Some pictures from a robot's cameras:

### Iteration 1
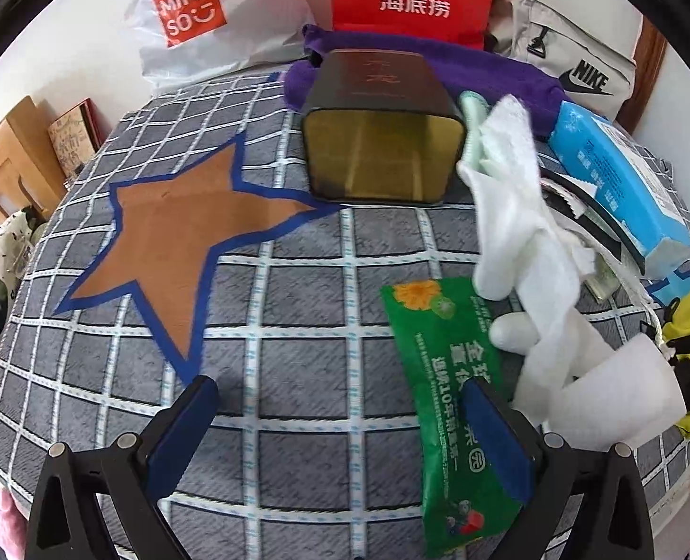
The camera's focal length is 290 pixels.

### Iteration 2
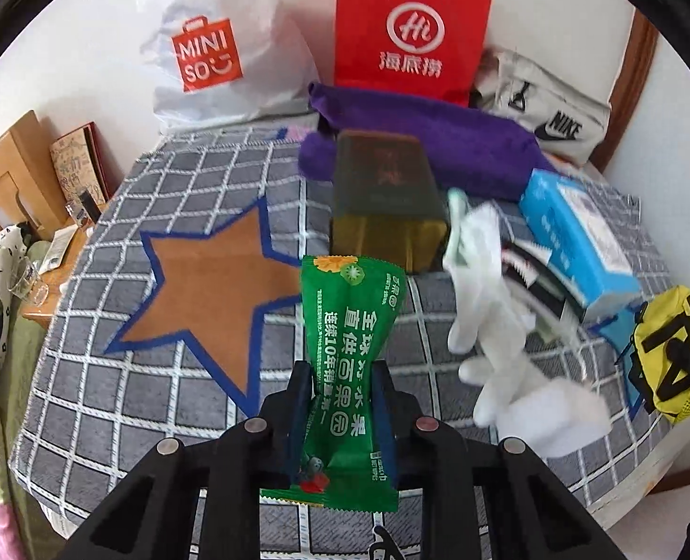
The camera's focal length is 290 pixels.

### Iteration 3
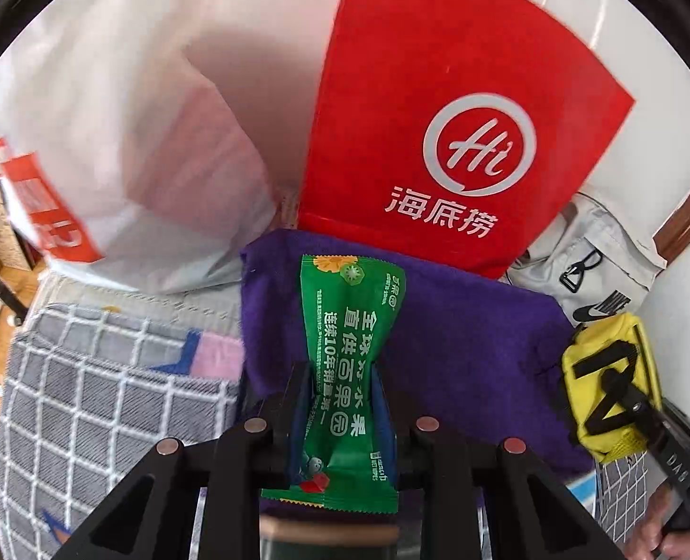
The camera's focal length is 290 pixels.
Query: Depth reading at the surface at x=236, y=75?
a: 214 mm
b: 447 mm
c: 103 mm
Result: a
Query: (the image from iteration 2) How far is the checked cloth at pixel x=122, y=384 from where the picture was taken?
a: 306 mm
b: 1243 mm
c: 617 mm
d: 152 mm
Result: d
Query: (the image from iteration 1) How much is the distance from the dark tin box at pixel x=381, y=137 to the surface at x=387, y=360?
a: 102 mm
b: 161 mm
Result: a
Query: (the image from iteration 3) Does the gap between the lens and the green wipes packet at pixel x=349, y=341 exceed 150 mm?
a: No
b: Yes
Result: a
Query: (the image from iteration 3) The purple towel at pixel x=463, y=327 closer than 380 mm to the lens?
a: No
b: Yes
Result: b
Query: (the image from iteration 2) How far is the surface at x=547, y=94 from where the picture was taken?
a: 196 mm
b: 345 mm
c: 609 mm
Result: b
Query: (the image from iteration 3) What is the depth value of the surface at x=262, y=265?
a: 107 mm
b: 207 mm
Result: b
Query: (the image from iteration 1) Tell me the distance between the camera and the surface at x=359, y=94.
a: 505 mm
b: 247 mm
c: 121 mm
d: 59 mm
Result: c
